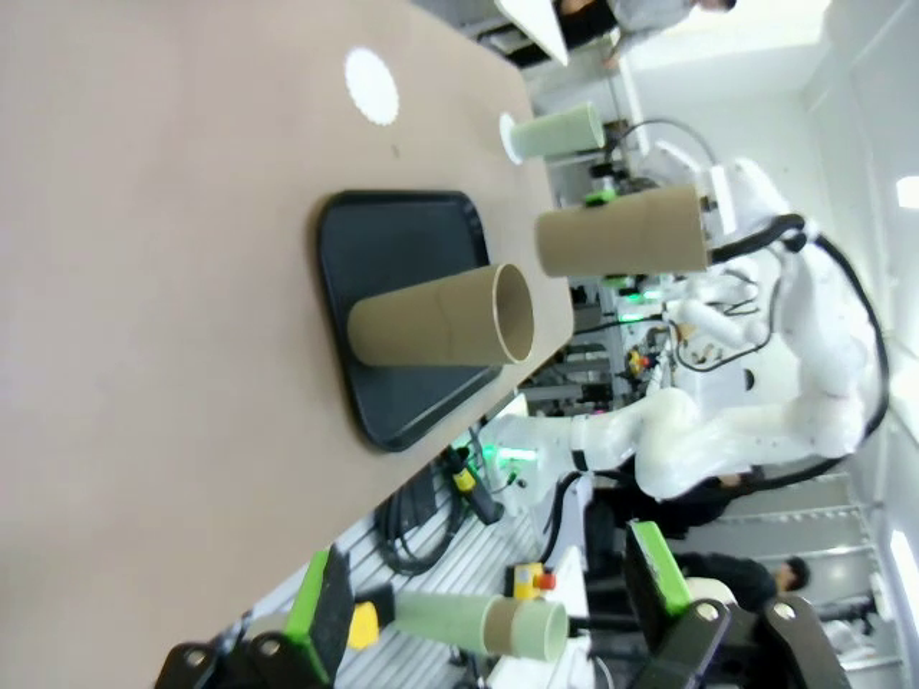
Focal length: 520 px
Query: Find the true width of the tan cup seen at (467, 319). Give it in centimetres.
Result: Best guess: 7.1 centimetres.
